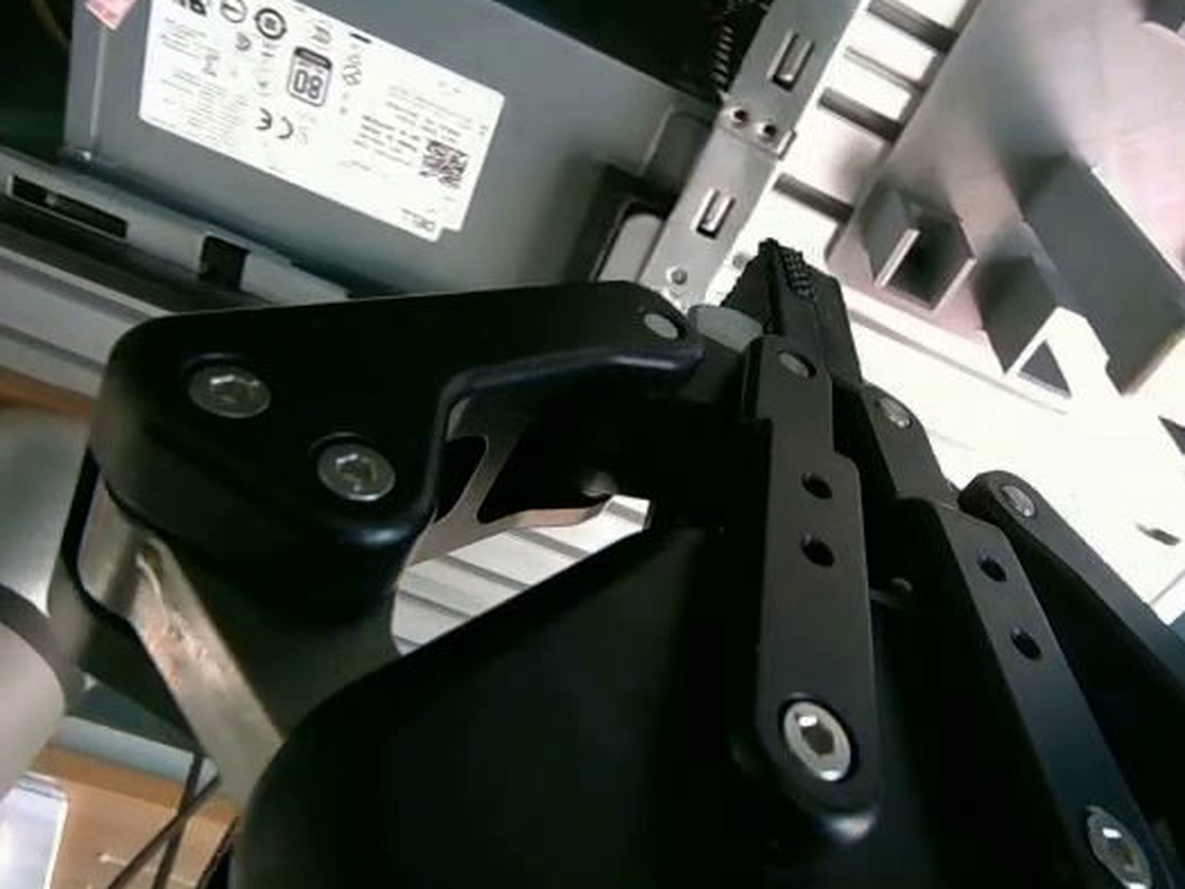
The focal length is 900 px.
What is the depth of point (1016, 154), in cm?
35.7
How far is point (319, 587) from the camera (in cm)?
7.2
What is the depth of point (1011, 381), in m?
0.423
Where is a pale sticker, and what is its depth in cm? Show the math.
Position in the image: (258, 80)
Edges: (149, 30), (479, 168)
Size in pixels = sqrt((479 - 149)^2 + (168 - 30)^2) = 358 px
True size ≈ 7.8 cm
Distance = focal length * true size / size in pixels = 900 * 7.8 / 358 = 19.6 cm
